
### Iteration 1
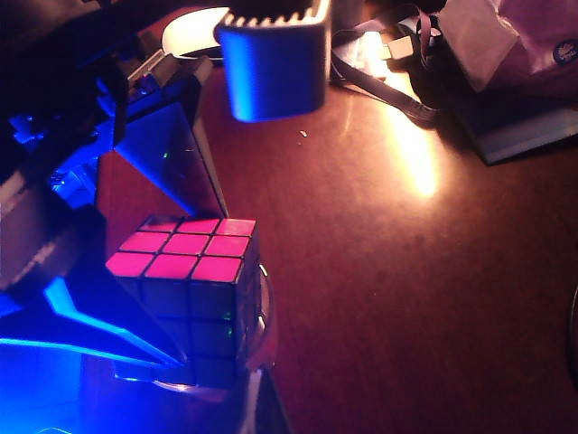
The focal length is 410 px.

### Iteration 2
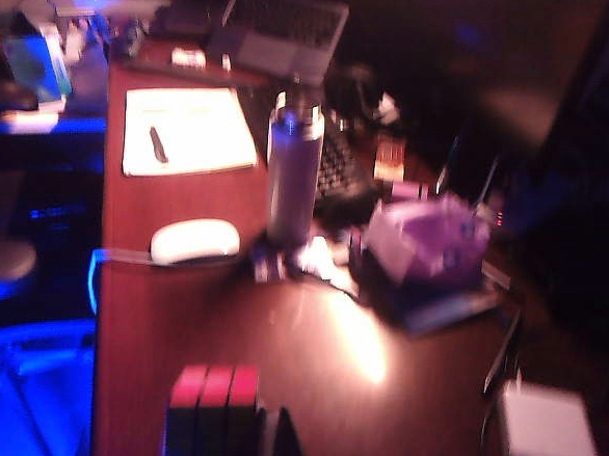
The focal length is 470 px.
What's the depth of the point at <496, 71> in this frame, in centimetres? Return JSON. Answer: {"estimate_cm": 69}
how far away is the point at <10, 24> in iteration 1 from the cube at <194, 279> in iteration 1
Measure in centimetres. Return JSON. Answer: {"estimate_cm": 10}
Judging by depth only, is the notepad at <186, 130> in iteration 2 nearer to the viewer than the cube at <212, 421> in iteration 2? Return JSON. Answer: {"estimate": false}
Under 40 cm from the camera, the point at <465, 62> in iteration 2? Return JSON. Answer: {"estimate": false}
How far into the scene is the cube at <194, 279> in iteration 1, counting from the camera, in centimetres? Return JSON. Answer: {"estimate_cm": 17}
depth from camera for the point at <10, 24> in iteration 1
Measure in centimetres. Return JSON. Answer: {"estimate_cm": 11}
